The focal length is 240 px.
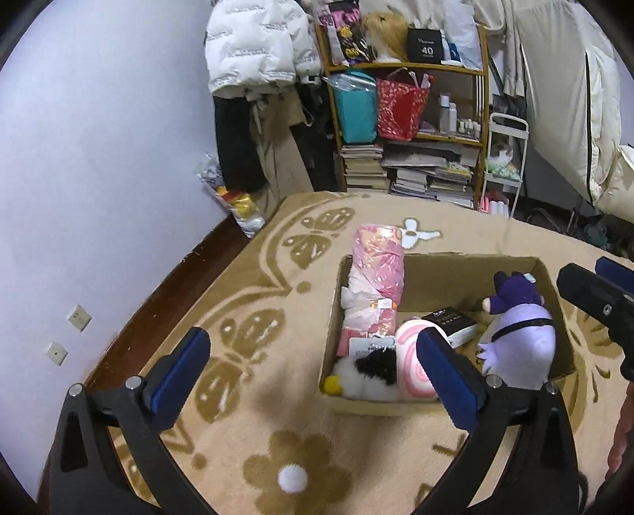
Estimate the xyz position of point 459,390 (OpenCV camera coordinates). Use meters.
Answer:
(0.050, 0.046, 0.065)

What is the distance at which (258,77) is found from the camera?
0.612 m

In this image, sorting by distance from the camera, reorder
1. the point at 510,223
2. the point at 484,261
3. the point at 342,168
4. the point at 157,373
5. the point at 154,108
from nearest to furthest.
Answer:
the point at 157,373 → the point at 484,261 → the point at 510,223 → the point at 154,108 → the point at 342,168

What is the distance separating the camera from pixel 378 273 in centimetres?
21.5

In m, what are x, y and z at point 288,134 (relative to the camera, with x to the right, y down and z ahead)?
(-0.125, -0.549, 0.990)

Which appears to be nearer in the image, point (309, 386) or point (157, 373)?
point (157, 373)

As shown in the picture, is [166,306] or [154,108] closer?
[154,108]

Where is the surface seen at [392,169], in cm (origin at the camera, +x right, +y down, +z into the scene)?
(36.6, -42.7, 110.0)

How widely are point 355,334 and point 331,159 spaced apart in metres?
1.082

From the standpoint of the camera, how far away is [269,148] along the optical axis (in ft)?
3.339

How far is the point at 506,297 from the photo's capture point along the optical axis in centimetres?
16.1

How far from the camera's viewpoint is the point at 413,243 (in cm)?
41.0

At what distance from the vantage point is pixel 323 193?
2.084 ft

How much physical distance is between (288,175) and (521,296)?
3.611 feet

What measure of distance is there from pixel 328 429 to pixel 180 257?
1124mm

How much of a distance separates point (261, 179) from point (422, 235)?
85.9 cm

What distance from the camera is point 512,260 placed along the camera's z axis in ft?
0.683

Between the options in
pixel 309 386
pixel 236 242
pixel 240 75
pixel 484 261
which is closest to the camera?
pixel 484 261

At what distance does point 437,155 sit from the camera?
985 mm

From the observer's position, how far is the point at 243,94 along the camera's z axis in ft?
2.392

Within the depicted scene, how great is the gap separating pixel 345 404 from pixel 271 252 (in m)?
0.355

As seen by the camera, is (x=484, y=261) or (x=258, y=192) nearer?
(x=484, y=261)

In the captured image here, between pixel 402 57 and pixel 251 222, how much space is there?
3.541 feet
